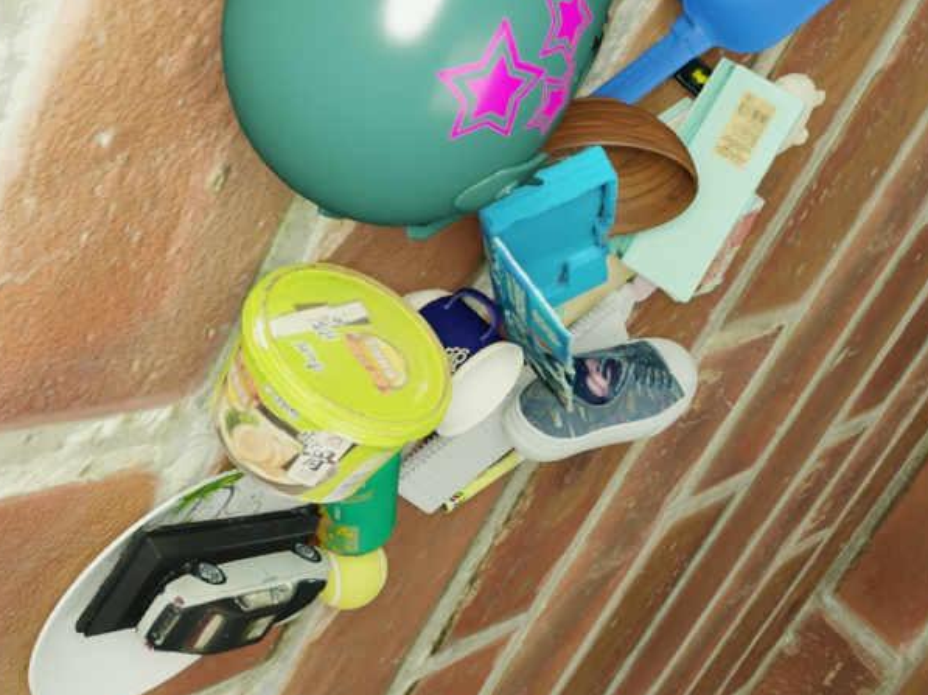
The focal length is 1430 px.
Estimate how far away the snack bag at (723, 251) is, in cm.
140.9
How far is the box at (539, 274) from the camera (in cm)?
100.1
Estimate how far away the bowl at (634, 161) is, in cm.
105.3
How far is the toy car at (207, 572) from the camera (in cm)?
100.2
